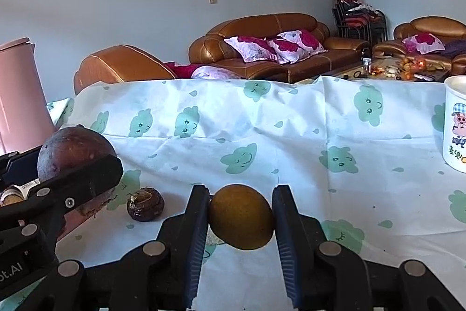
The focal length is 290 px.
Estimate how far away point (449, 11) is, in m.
2.983
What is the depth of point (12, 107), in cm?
40.9
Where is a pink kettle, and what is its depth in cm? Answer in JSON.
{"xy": [7, 102], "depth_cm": 40.1}
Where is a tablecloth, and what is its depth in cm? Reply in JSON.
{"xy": [328, 135], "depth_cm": 38.8}
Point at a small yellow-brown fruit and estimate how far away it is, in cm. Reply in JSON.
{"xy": [242, 223], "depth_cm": 10.5}
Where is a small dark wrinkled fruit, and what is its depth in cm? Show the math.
Location: (145, 205)
Edge pixels: (136, 191), (154, 220)
Span in pixels = √((154 - 136)² + (220 - 191)²) = 34 px
Actual span ≈ 3.3 cm
Distance = focal length × actual span / span in pixels = 290 × 3.3 / 34 = 28.1 cm
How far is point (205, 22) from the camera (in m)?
2.936
